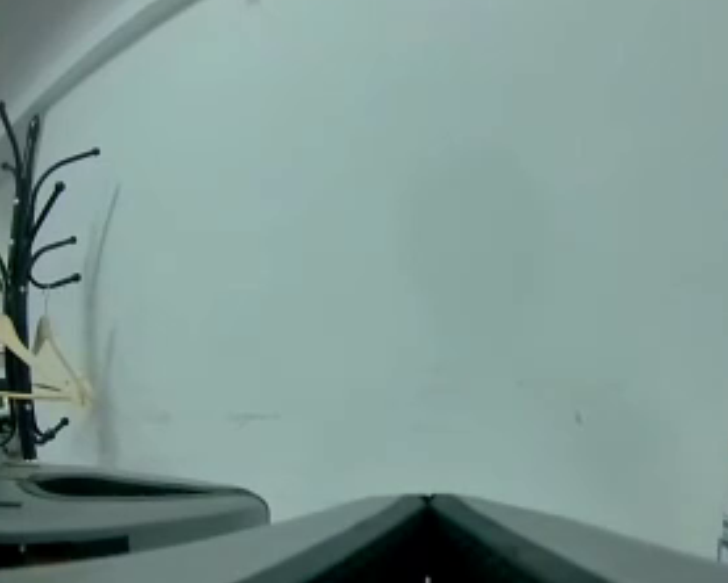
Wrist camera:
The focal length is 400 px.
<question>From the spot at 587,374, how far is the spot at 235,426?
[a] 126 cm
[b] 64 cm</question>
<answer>b</answer>
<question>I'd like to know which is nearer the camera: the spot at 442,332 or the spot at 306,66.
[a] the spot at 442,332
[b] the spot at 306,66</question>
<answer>a</answer>
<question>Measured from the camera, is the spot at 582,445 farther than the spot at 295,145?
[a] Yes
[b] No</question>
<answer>b</answer>
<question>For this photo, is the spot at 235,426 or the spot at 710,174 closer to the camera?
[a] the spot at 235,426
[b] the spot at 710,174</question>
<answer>b</answer>
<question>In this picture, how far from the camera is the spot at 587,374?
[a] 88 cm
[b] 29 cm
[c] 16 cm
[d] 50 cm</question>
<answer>d</answer>
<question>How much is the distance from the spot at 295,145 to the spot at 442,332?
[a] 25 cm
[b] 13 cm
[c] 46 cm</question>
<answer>c</answer>
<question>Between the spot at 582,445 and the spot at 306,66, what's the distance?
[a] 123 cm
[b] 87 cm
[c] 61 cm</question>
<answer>b</answer>
